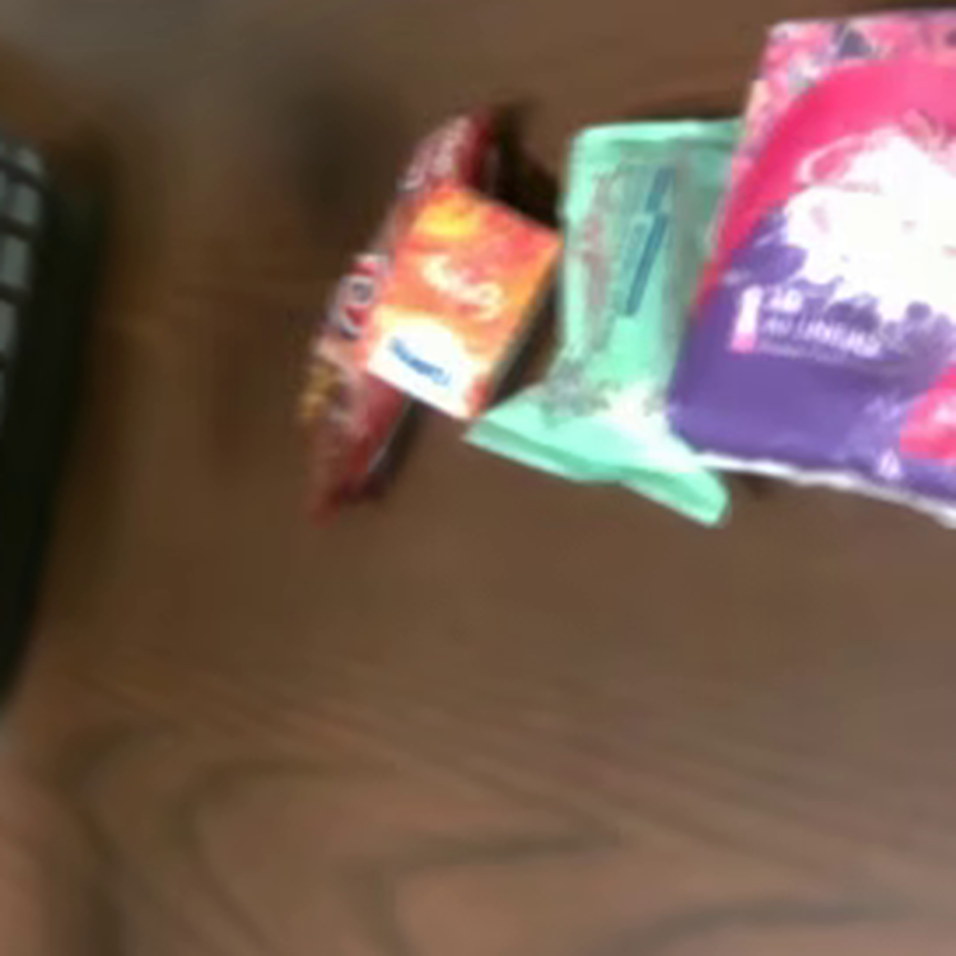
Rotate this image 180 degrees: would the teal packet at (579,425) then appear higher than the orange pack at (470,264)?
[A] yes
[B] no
A
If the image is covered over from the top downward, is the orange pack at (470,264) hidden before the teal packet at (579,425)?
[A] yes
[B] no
A
